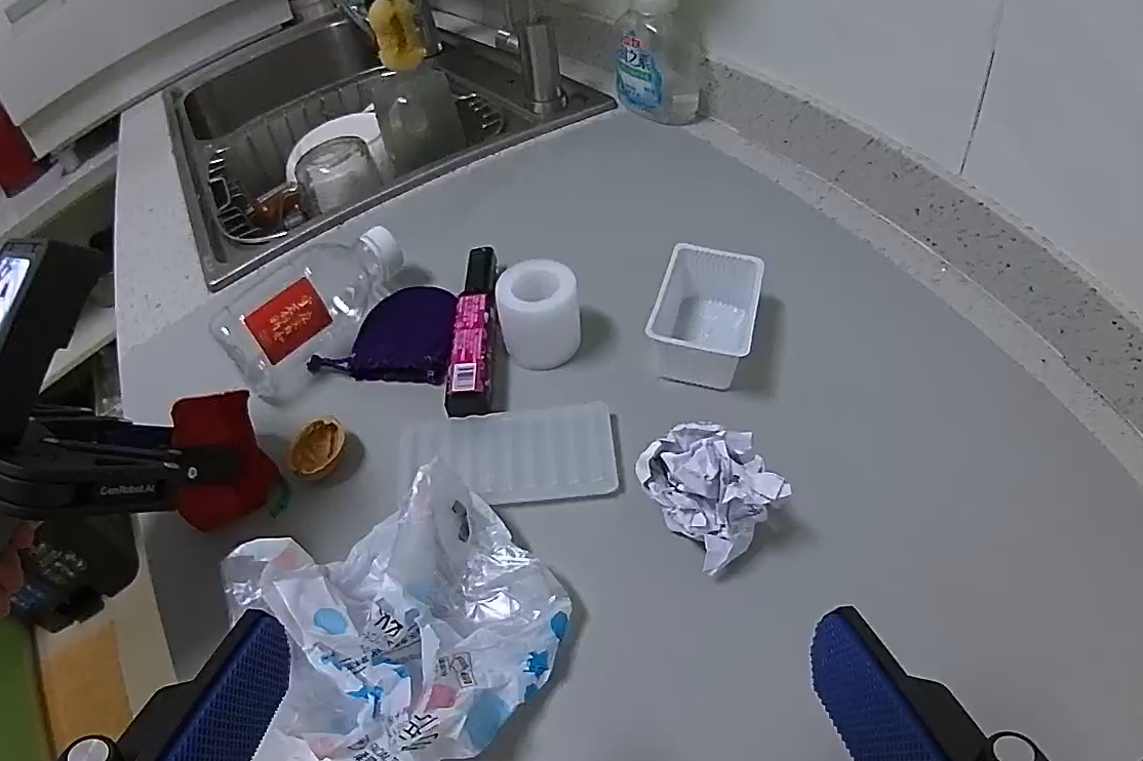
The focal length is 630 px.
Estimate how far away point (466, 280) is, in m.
0.402
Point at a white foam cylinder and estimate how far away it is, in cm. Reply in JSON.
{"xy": [540, 313], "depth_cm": 31.8}
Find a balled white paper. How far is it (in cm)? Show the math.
Location: (709, 482)
Edge pixels: (667, 432), (755, 534)
Size in the image = sqrt((755 - 667)^2 + (534 - 432)^2) = 135 px
Physical size ≈ 5.8 cm
Distance from the camera = focal length * physical size / size in the image = 630 * 5.8 / 135 = 27.1 cm
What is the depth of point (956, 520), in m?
0.269
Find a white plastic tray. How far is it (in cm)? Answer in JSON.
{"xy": [704, 313], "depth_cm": 36.3}
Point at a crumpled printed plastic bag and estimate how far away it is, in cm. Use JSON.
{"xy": [412, 651], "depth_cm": 23.7}
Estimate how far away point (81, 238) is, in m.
1.133
